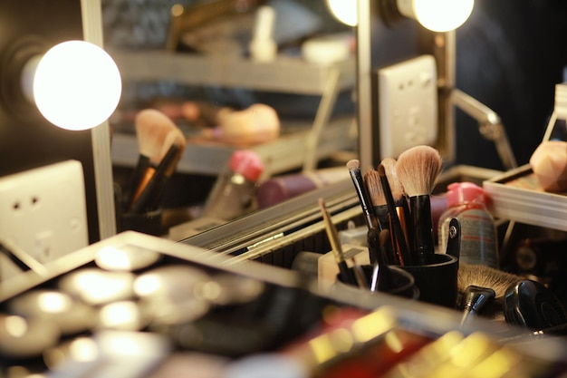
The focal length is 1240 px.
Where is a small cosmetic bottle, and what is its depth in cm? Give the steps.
Location: (470, 225)
Edges: (456, 182), (485, 265)
Size in pixels = √((485 − 456)² + (265 − 182)²) = 88 px
Real size ≈ 9.7 cm
Depth = focal length × real size / size in pixels = 1240 × 9.7 / 88 = 136.7 cm
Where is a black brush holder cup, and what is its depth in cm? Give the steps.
Location: (396, 285)
Edges: (337, 276), (418, 289)
Size in pixels = √((418 − 337)² + (289 − 276)²) = 82 px
Real size ≈ 7.4 cm
Depth = focal length × real size / size in pixels = 1240 × 7.4 / 82 = 111.9 cm
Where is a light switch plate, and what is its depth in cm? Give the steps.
Location: (408, 105)
Edges: (397, 157), (416, 57)
Size in pixels = √((416 − 397)² + (157 − 57)²) = 102 px
Real size ≈ 13.1 cm
Depth = focal length × real size / size in pixels = 1240 × 13.1 / 102 = 159.3 cm
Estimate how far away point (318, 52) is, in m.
2.11
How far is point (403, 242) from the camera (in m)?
1.18
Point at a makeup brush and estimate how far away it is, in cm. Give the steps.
Location: (418, 193)
Edges: (418, 146), (423, 263)
Size in pixels = √((423 − 418)² + (263 − 146)²) = 117 px
Real size ≈ 11.3 cm
Depth = focal length × real size / size in pixels = 1240 × 11.3 / 117 = 119.8 cm
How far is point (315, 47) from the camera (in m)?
2.12
